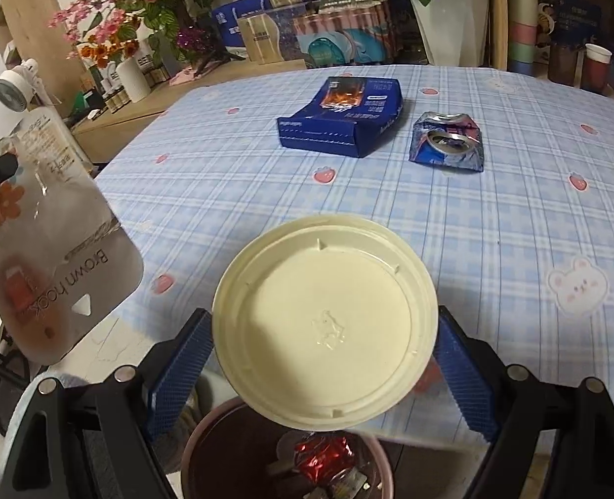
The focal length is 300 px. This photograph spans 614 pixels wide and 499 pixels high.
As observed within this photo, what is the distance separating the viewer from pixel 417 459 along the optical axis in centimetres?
46.2

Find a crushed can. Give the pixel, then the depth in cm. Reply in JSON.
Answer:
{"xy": [450, 143], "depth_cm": 27.0}

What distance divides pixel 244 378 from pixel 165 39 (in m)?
1.286

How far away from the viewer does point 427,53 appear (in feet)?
1.705

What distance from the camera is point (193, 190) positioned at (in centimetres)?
37.8

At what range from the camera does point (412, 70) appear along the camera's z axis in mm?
470

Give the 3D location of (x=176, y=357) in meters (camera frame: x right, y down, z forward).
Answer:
(-0.040, 0.033, 0.083)

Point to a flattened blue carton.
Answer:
(346, 118)

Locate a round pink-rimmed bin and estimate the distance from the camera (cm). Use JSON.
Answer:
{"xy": [287, 483], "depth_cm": 43.1}

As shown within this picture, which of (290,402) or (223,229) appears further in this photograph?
(223,229)

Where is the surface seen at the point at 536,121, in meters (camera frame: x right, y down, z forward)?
(0.318, -0.174, 0.306)

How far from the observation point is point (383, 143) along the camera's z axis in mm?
341

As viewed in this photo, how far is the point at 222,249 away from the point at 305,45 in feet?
1.720

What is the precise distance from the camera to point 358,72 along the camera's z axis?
1.667ft

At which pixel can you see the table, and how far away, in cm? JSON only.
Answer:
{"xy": [544, 192], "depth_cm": 23.6}

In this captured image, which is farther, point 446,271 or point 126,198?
point 126,198

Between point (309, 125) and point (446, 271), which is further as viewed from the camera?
point (309, 125)

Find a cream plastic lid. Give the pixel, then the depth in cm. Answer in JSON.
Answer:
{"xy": [326, 325], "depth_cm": 11.4}

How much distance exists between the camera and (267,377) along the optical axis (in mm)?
107

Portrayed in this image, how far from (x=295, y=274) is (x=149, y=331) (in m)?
0.226

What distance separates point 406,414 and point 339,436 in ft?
1.036

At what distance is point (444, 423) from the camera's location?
6.29 inches
